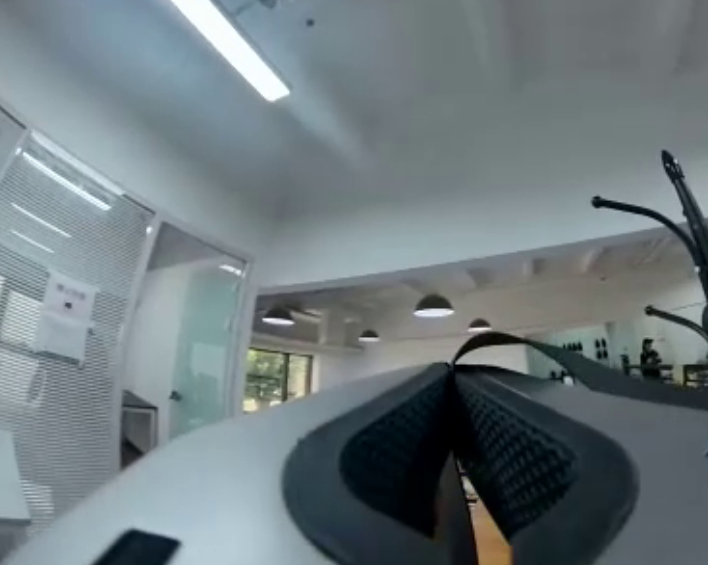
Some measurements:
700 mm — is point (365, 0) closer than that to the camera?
no
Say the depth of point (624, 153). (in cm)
136.1 cm
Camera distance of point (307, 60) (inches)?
83.9 in
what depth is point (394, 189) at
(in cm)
246.3 cm
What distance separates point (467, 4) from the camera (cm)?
144.4 cm
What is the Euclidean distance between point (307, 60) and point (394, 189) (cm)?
137.5 cm
